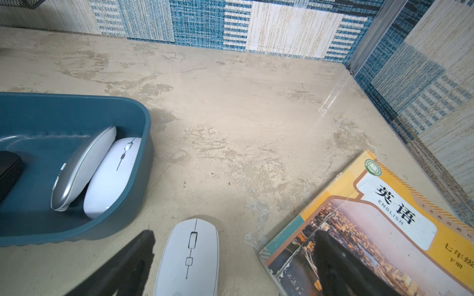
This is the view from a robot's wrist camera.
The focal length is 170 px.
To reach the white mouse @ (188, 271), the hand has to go left.
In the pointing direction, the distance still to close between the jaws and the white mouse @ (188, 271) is 29 millimeters.
